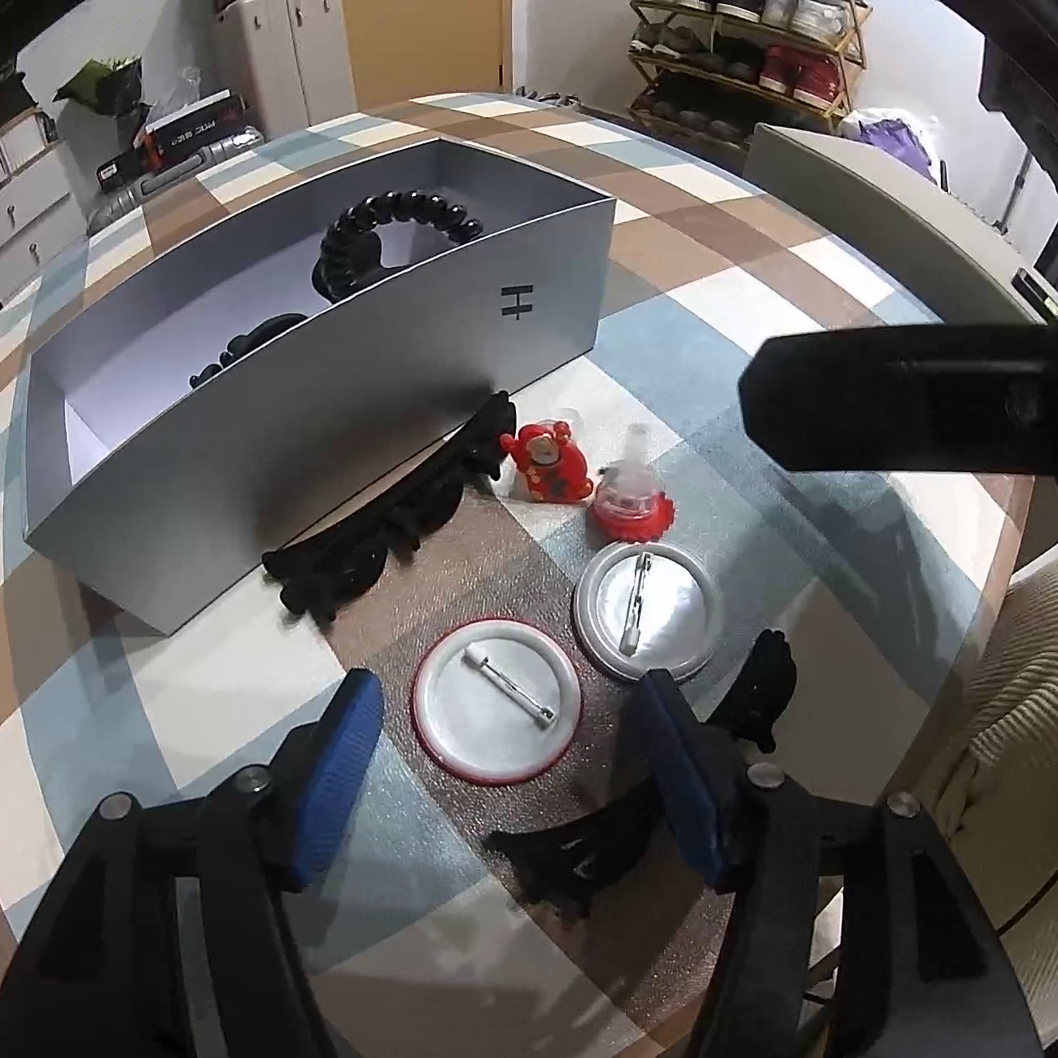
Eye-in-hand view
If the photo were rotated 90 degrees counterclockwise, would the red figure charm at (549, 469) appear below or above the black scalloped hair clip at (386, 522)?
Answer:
above
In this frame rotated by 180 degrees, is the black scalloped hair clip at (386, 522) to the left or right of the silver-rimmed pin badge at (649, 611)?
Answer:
right
